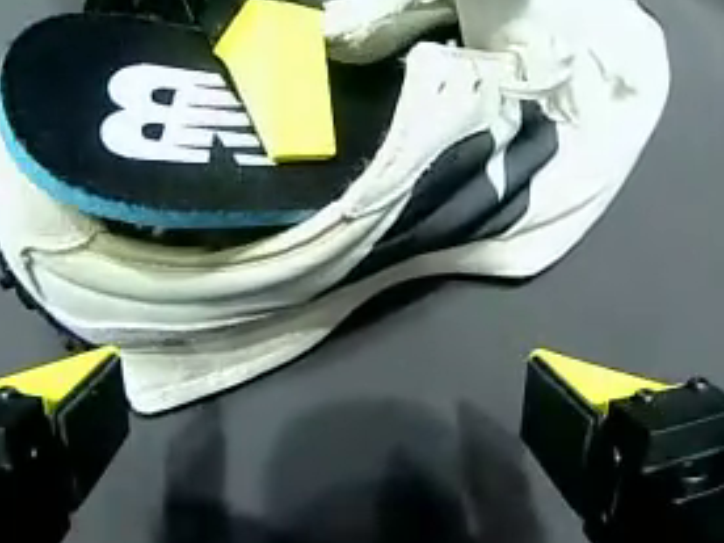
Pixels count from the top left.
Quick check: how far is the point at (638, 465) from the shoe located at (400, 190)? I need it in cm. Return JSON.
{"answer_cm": 9.3}

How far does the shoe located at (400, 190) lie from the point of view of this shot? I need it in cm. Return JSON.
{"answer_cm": 14.1}

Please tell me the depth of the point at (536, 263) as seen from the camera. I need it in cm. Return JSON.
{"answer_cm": 21.4}

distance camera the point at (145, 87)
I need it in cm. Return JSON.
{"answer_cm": 11.0}

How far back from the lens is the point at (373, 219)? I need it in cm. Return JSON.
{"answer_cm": 14.0}

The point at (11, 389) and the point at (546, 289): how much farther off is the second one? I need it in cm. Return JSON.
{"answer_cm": 13.9}

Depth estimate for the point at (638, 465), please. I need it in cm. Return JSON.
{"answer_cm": 6.8}

